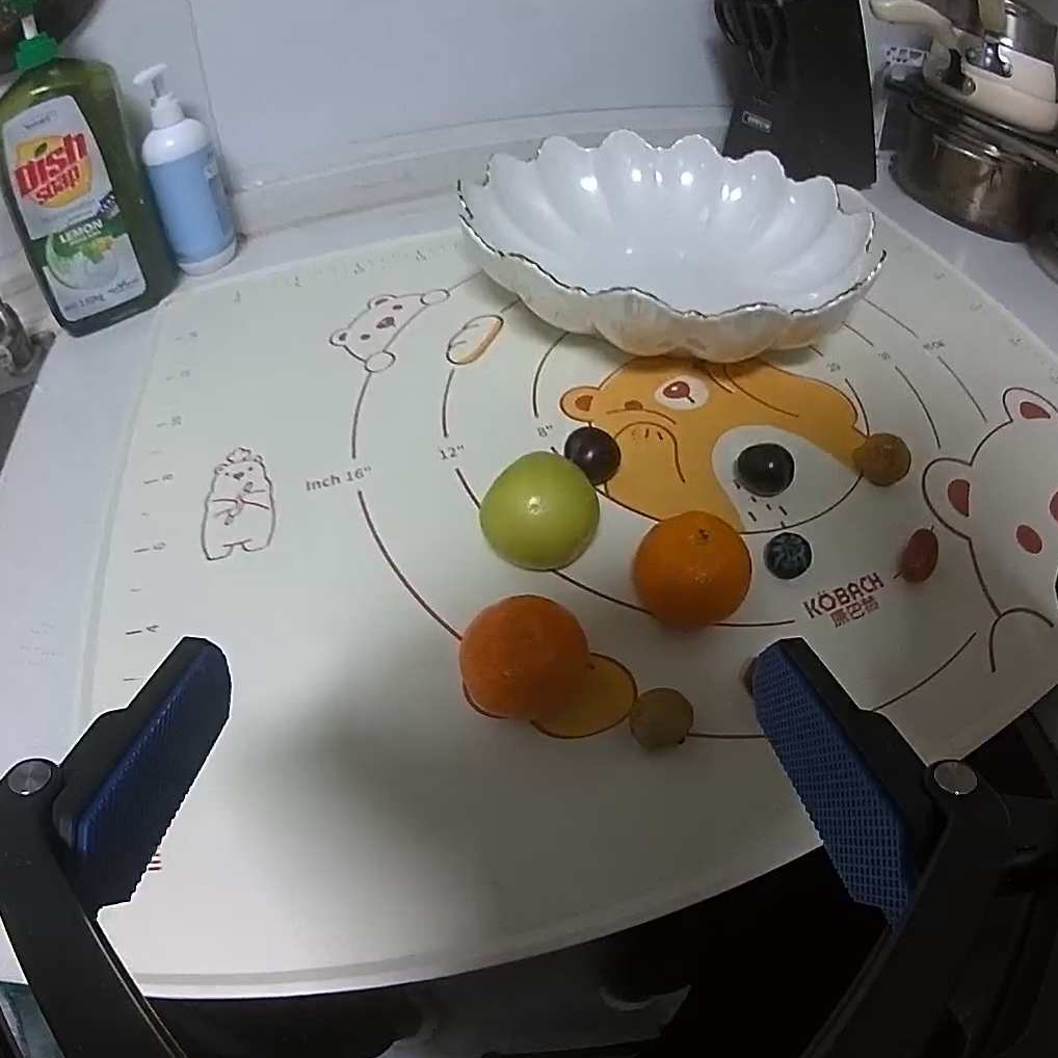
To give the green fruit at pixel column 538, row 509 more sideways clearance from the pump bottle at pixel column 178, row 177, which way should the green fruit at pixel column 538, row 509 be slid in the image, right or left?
right
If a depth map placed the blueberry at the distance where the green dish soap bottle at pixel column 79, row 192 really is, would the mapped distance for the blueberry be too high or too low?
too high
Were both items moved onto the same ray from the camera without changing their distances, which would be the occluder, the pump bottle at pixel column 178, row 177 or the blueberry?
the blueberry
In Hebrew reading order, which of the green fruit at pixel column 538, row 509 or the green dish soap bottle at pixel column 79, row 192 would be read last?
the green dish soap bottle
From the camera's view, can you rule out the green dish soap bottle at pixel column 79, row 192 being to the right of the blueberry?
yes
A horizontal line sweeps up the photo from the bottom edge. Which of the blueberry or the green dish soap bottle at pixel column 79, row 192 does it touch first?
the blueberry
